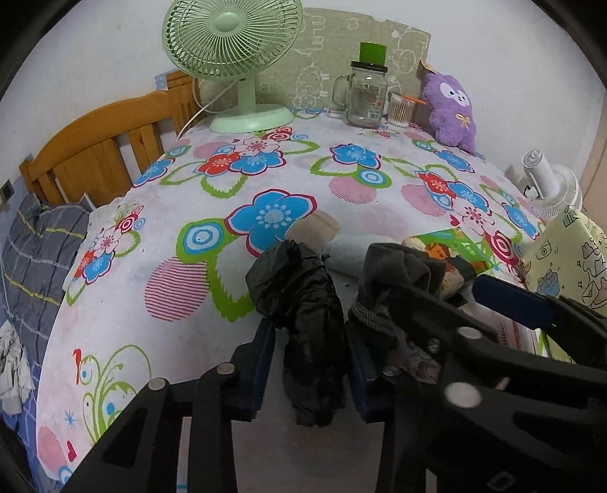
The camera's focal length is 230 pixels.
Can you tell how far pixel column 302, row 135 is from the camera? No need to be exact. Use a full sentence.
Seen from the camera, pixel column 302, row 135 lies at a depth of 351 millimetres.
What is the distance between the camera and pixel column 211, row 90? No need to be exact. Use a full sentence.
Pixel column 211, row 90 has a depth from the camera of 421 millimetres.
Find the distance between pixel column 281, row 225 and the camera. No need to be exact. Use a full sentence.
The picture puts pixel column 281, row 225 at a depth of 201 millimetres.
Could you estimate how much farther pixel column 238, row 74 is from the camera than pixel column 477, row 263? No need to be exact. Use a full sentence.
Behind pixel column 477, row 263, at a greater camera distance, sits pixel column 238, row 74, by 117 millimetres.
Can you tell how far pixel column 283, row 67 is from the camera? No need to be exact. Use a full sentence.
Measured from the camera, pixel column 283, row 67 is 399 millimetres away.
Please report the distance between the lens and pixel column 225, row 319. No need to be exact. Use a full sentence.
From where the picture was taken, pixel column 225, row 319 is about 143 millimetres away.
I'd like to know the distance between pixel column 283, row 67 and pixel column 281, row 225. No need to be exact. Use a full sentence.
Taking depth into account, pixel column 283, row 67 and pixel column 281, row 225 are 473 millimetres apart.
